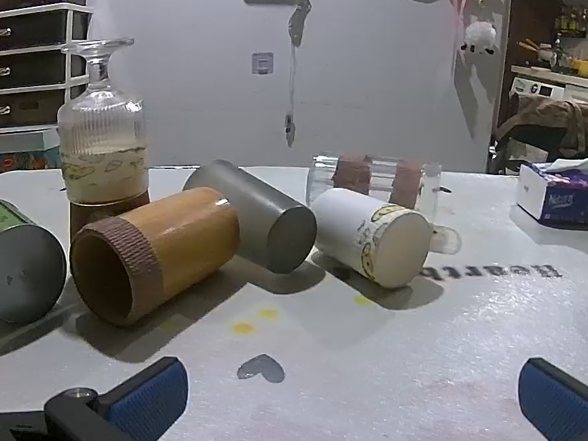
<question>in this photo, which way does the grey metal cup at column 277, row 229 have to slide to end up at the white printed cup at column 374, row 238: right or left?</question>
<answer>right</answer>
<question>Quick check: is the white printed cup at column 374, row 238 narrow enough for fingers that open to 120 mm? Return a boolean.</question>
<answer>true</answer>
